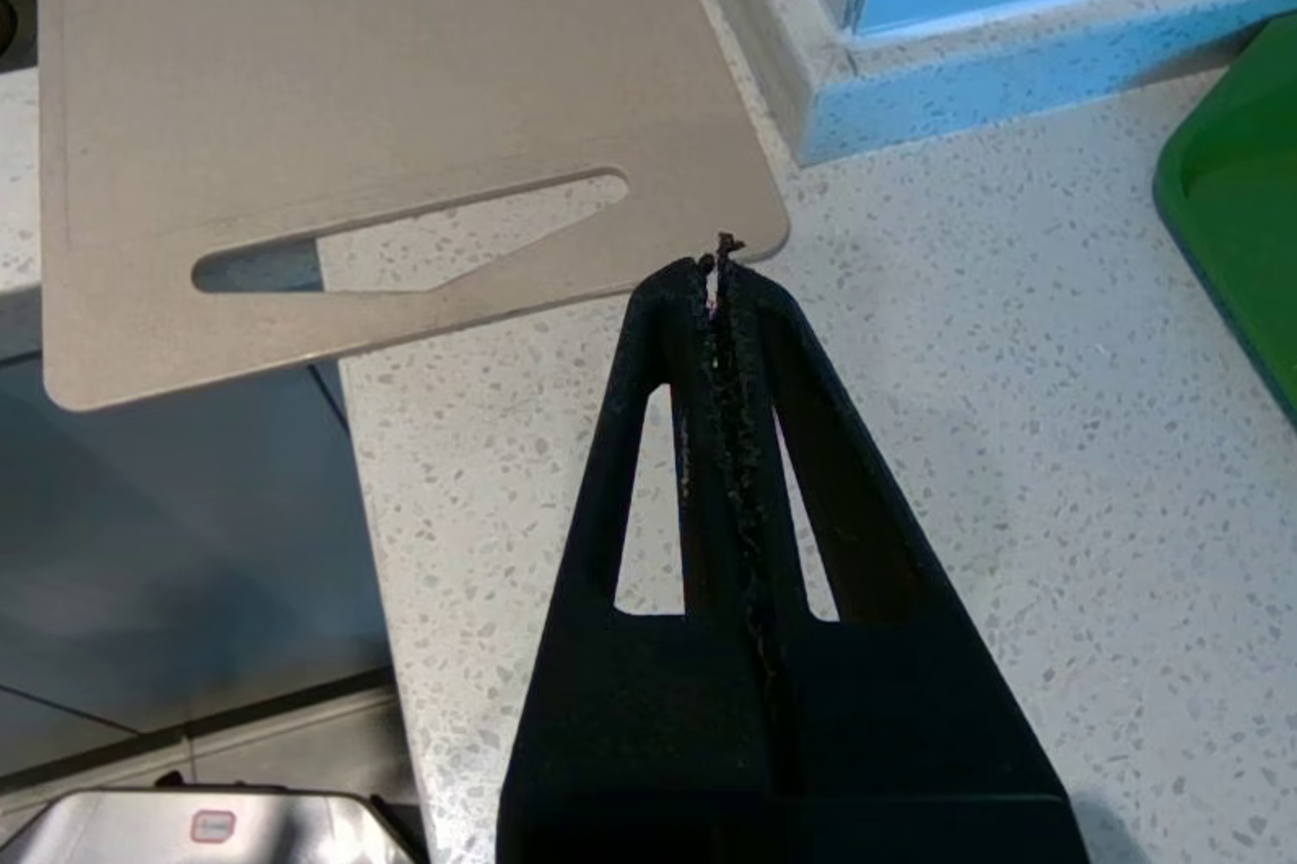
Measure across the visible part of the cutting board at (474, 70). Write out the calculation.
True size: about 25.3 cm
Opposite edges: (41, 77), (725, 67)
Size in pixels = sqrt((725 - 41)^2 + (77 - 67)^2) = 684 px
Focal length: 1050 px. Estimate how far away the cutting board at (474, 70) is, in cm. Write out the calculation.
Depth = focal length * true size / size in pixels = 1050 * 25.3 / 684 = 38.8 cm
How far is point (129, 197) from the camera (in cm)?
36.3
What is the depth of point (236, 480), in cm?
54.3
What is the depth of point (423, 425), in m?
0.329
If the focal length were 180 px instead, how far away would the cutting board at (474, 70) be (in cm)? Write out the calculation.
Depth = focal length * true size / size in pixels = 180 * 25.3 / 684 = 6.7 cm
